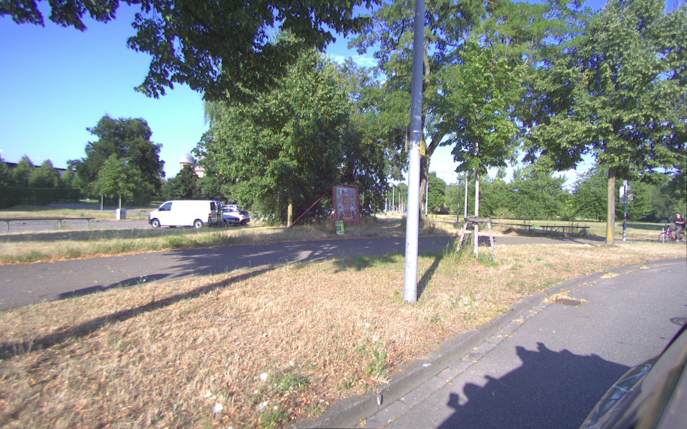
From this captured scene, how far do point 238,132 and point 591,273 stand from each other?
42.1ft

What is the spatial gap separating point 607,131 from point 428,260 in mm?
9798

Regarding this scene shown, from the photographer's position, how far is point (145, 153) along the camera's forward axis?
65.9 metres

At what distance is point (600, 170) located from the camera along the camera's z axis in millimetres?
54324

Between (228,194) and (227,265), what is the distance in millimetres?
9130

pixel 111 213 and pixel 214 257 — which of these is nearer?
pixel 214 257

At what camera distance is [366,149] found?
21.9 meters

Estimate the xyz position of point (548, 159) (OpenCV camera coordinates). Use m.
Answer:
(9.17, -2.16, 15.56)

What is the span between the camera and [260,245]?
11.5 metres

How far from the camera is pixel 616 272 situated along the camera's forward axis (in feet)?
30.1

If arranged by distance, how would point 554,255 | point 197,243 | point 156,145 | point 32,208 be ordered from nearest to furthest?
1. point 197,243
2. point 554,255
3. point 32,208
4. point 156,145

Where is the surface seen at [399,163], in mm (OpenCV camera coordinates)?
(4073, -3007, 23701)

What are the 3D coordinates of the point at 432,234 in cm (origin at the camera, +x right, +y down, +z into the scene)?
(489, 120, 1846)

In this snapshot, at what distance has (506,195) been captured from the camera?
61.3 meters

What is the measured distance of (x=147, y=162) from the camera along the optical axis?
69470 mm

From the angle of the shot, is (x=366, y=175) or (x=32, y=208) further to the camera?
(x=32, y=208)

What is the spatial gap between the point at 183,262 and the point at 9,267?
3.15m

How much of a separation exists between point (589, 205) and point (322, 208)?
168ft

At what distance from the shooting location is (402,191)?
28729 mm

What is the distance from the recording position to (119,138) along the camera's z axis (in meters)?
66.1

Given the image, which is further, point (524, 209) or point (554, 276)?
point (524, 209)

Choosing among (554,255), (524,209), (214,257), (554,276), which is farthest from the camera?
(524,209)

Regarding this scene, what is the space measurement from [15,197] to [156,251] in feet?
127
